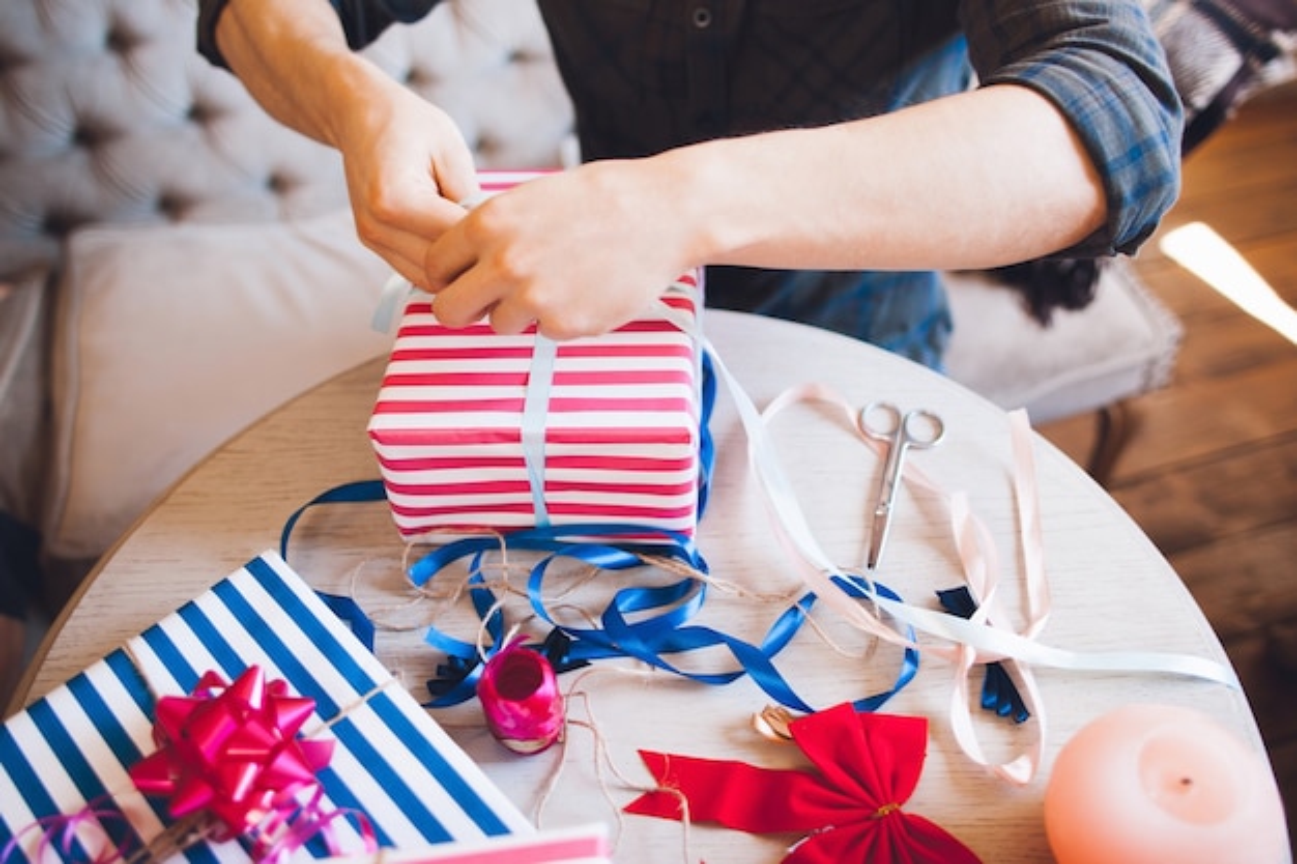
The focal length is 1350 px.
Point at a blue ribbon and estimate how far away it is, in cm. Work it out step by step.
Pixel: (628, 608)
Edges: (280, 552), (914, 639)
Size in the image = √((914 - 280)² + (639 - 552)²) = 640 px
Real size ≈ 35.4 cm
Distance = focal length · real size / size in the image = 1350 · 35.4 / 640 = 74.7 cm
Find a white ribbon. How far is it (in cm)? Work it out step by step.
Pixel: (974, 572)
Edges: (709, 349), (1235, 684)
Size in the image = √((1235 - 709)² + (684 - 349)²) = 624 px
Real size ≈ 34.9 cm
Distance = focal length · real size / size in the image = 1350 · 34.9 / 624 = 75.5 cm
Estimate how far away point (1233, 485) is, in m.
1.507
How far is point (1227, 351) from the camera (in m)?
1.655
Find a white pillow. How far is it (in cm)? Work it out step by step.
Pixel: (189, 353)
Edges: (44, 527), (351, 220)
Size in the image = √((351 - 44)² + (527 - 220)²) = 434 px
Real size ≈ 37.8 cm
Distance = focal length · real size / size in the image = 1350 · 37.8 / 434 = 117.6 cm
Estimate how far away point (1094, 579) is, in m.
0.775
